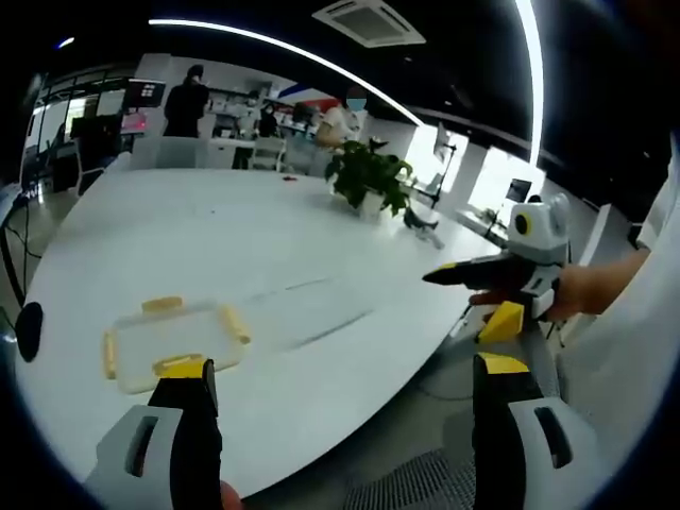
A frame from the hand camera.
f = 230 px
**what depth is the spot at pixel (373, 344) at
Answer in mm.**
324 millimeters

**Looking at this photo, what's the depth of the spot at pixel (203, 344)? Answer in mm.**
221 millimeters

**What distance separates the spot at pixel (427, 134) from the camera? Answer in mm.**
5134 millimeters

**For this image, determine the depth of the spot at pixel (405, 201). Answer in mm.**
878 millimeters

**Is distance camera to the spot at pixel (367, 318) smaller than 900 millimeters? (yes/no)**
Yes

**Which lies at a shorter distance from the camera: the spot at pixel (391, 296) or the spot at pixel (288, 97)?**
The spot at pixel (391, 296)

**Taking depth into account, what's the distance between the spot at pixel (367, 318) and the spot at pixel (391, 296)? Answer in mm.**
103 millimeters

